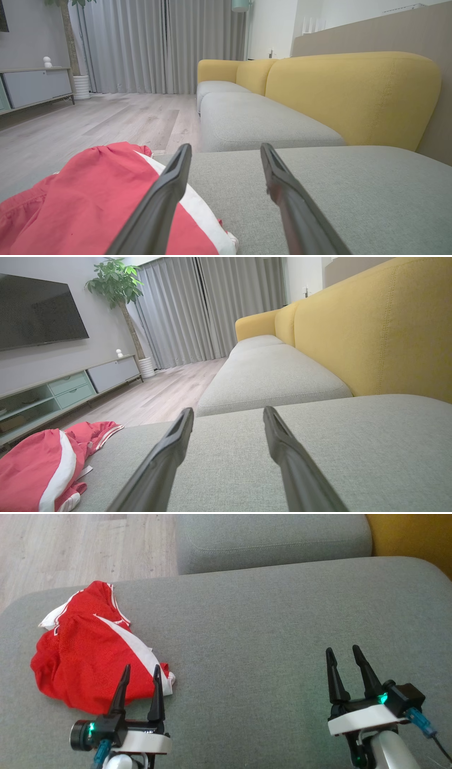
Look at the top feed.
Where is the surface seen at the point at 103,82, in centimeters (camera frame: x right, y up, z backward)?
(-226.8, 84.1, -323.1)

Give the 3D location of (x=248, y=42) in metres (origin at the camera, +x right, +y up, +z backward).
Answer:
(0.405, 1.533, -3.221)

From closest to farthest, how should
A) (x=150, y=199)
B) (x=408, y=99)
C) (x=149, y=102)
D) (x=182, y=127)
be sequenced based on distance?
(x=150, y=199) < (x=408, y=99) < (x=182, y=127) < (x=149, y=102)

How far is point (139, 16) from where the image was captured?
3062 millimetres

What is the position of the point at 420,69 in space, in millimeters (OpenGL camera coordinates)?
(702, 212, -608)

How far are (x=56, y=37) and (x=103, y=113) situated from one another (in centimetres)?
154.4

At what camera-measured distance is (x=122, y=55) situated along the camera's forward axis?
3194 millimetres

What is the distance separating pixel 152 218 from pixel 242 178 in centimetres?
27.7

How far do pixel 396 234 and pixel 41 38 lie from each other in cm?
349.6

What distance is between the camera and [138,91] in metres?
3.419

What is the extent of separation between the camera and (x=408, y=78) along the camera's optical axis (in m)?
0.603

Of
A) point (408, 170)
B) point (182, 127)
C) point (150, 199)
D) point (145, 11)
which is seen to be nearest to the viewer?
point (150, 199)

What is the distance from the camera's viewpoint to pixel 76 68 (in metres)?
2.555

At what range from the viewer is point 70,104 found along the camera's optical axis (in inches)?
93.32

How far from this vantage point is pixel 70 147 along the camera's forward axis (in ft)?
3.942

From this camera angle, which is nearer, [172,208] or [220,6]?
[172,208]

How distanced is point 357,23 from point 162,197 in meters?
1.452

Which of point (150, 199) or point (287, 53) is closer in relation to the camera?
point (150, 199)

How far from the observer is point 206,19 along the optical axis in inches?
128.25

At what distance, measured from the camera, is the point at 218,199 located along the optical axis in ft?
0.882

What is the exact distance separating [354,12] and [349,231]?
177.2 cm

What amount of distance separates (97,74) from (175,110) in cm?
204.9

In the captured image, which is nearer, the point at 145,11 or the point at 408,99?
the point at 408,99
